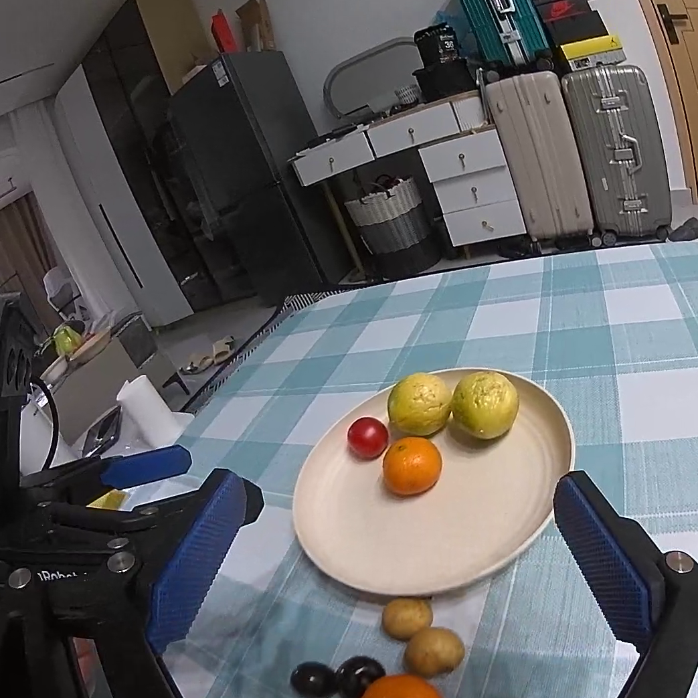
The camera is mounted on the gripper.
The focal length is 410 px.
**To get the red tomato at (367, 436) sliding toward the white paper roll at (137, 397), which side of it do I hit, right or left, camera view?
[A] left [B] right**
[B]

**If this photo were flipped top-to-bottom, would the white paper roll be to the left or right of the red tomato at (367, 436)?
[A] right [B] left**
[B]

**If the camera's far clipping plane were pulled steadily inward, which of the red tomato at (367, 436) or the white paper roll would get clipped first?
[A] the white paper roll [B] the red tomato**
[A]

